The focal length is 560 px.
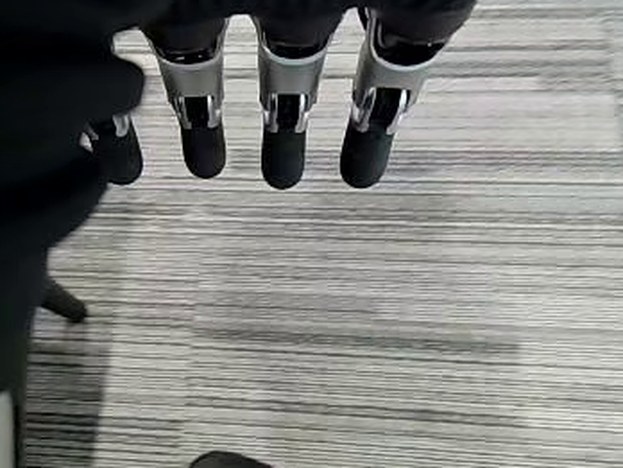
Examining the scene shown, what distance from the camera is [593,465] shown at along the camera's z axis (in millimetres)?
538

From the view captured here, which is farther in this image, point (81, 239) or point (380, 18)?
point (81, 239)

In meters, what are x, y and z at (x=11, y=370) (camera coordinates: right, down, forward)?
(-0.036, 0.017, 0.064)

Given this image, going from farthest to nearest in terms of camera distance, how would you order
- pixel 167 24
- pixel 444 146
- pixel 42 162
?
pixel 444 146, pixel 167 24, pixel 42 162

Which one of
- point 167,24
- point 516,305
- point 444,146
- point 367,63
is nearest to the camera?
point 167,24

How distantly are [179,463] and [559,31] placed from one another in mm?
647

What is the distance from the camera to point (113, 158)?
0.517ft

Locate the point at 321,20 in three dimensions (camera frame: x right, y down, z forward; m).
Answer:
(0.001, -0.040, 0.108)

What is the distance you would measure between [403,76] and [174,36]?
5.7cm

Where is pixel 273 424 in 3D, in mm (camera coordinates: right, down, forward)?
(-38, 188, 547)

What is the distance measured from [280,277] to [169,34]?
0.50 metres

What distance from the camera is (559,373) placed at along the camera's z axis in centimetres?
56.7

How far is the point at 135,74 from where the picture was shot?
0.07 m

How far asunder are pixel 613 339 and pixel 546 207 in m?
0.15

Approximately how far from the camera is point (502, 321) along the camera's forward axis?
1.920 ft

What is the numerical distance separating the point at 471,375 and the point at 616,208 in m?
0.24

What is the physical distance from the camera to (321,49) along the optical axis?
14.3 cm

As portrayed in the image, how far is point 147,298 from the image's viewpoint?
593mm

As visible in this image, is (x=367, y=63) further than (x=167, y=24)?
Yes

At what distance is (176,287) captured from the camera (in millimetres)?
598

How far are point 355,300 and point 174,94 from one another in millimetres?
459

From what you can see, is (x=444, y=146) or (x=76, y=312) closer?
(x=76, y=312)

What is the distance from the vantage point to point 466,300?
0.59 m
